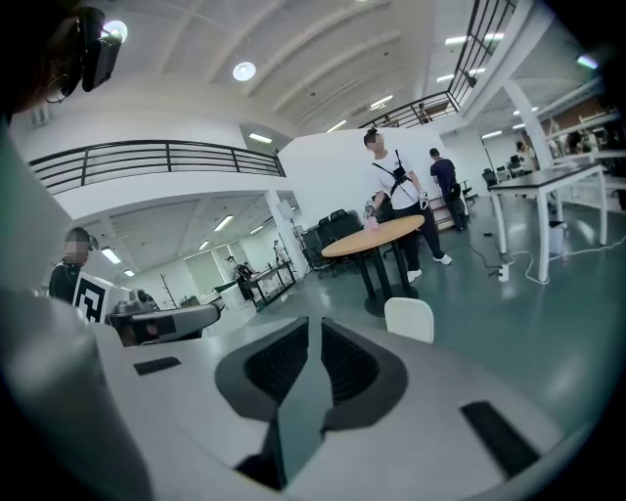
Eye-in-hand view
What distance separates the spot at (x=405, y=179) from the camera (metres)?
Roughly 1.31 m
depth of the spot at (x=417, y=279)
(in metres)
Roughly 1.48 m
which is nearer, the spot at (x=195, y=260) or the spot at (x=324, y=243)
The spot at (x=324, y=243)
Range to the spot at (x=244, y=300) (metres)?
Roughly 4.76 m
